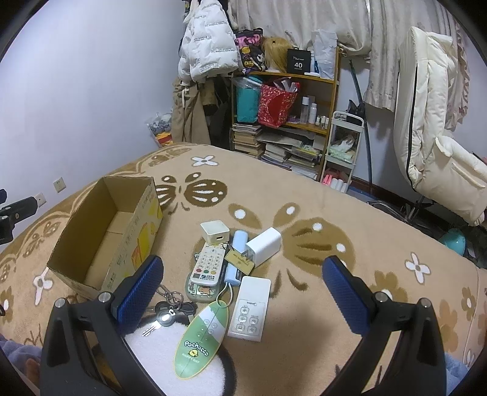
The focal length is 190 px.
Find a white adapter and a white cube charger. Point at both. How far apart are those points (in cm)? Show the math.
White adapter: at (263, 247), depth ≈ 30.1 cm
White cube charger: at (214, 233), depth ≈ 32.9 cm
Difference in the image plane ≈ 8.5 cm
Depth difference = 32.9 − 30.1 = 2.8 cm
Straight-line distance = √(difference in the image plane² + depth difference²) = √(8.5² + 2.8²) = 8.9 cm
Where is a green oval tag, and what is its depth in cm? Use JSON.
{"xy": [202, 338], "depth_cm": 21.2}
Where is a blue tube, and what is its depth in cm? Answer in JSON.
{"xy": [234, 274], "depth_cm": 28.5}
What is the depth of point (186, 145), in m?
0.78
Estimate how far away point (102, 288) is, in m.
0.17
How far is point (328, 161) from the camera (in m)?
1.09
